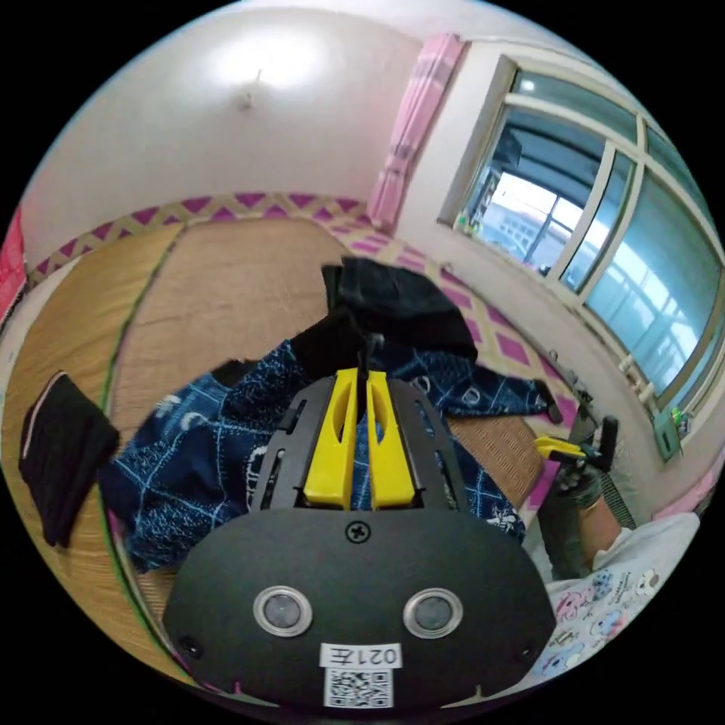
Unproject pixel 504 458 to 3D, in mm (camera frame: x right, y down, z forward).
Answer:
(326, 209, 414)

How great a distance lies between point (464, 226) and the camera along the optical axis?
116.1cm

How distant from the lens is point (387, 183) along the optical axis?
1.28m

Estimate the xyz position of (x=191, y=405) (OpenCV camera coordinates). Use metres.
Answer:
(-0.311, 0.064, 0.297)

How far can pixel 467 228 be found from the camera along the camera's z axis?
116.3cm

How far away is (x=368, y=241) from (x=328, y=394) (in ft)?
5.00

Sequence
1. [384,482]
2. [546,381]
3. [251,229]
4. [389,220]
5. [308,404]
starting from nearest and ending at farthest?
[384,482] → [308,404] → [546,381] → [251,229] → [389,220]

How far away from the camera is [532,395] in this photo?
0.60 metres

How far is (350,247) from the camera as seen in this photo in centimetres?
111.7

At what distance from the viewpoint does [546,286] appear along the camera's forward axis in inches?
34.00

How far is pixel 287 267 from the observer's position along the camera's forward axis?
74.4 cm

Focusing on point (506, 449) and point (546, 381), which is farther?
point (546, 381)

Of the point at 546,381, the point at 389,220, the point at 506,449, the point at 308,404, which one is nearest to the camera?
the point at 308,404

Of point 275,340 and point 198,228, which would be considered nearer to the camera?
point 275,340

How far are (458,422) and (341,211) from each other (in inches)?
76.42

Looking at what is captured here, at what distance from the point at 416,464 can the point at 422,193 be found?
182.8 centimetres

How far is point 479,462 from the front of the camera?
0.39 m

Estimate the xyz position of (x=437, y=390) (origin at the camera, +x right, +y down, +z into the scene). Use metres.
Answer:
(0.171, 0.049, 0.495)

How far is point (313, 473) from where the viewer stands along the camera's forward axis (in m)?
0.07

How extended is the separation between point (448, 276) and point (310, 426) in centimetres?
139.5

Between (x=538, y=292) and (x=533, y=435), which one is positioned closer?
(x=533, y=435)

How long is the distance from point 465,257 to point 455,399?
113.5 centimetres

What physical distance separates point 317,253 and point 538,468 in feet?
3.85
